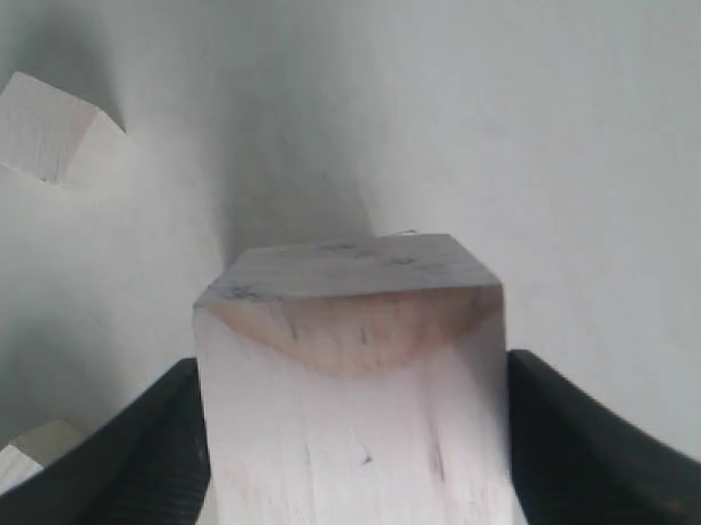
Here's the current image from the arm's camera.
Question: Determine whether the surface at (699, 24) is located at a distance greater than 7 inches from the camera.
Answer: yep

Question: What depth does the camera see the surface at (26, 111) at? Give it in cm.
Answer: about 23.8 centimeters

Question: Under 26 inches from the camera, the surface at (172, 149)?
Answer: yep

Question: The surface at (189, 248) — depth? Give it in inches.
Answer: about 11.1 inches

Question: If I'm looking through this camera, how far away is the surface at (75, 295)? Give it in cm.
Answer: about 27.3 centimeters

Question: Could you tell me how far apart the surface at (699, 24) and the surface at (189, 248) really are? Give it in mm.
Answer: about 314 millimeters

